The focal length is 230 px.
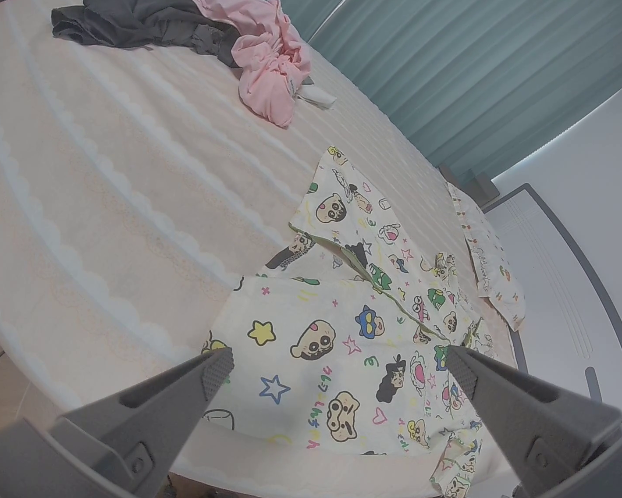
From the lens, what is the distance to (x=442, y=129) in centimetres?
128.8

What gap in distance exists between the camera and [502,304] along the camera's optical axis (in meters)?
0.66

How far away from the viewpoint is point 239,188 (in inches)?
9.94

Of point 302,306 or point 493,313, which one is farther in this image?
point 493,313

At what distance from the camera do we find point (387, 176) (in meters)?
0.58

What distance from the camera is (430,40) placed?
91.7 cm

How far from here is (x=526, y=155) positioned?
1.17 metres

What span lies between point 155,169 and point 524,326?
1260 millimetres

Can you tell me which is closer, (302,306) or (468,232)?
(302,306)

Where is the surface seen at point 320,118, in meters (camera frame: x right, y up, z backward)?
(0.018, 0.313, -0.497)

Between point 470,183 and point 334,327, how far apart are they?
5.832 ft

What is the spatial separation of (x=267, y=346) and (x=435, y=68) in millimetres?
1673

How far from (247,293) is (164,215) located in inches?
4.00

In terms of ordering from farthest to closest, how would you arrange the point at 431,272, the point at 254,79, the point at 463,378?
the point at 431,272 → the point at 254,79 → the point at 463,378

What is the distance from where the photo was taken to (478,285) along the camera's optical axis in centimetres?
64.3

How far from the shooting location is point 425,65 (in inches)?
40.80

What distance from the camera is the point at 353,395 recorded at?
0.21 meters

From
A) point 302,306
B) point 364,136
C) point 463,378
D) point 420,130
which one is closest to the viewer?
point 463,378

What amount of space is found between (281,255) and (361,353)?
0.14 m

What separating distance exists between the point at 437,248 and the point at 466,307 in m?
0.18

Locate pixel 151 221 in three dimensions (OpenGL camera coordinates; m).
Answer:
(-0.138, 0.022, -0.175)

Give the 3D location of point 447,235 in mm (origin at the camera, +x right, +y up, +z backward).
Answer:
(454, 42, -675)

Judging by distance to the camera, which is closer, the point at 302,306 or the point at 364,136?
the point at 302,306
